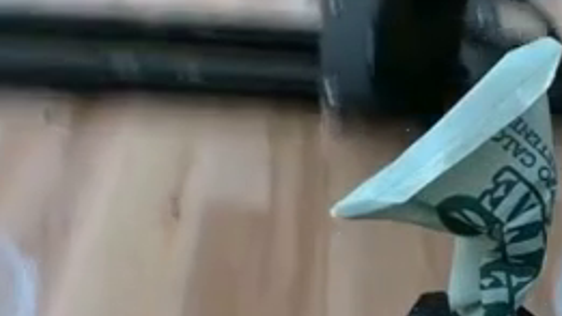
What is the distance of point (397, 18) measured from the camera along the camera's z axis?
40.3cm

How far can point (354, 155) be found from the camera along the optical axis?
1.361 feet

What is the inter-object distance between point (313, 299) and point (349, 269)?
2.6cm

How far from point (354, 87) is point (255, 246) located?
12.7cm

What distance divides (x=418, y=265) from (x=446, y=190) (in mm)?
267

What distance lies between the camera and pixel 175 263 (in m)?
0.35

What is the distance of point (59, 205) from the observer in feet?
1.27

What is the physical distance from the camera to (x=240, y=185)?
0.40 metres

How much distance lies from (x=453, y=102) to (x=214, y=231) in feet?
0.55

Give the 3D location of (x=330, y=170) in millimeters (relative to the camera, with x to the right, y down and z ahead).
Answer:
(30, 8, 405)

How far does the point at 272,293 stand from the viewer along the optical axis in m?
0.34

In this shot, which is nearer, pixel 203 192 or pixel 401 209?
pixel 401 209

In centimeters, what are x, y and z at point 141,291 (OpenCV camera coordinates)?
(-6.4, 6.3, 34.1)

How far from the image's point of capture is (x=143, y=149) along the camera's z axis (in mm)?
420

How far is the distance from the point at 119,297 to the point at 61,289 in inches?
1.07

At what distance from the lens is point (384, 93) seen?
0.43 m

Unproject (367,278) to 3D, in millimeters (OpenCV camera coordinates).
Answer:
(43, 60, 343)

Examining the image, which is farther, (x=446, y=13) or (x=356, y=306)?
(x=446, y=13)

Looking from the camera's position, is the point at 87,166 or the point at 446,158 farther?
the point at 87,166

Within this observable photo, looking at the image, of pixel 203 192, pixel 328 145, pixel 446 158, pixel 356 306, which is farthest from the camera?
pixel 328 145

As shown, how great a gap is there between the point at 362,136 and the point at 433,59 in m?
0.06

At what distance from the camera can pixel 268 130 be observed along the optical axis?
434mm

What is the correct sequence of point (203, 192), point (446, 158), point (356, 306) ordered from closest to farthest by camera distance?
point (446, 158) < point (356, 306) < point (203, 192)
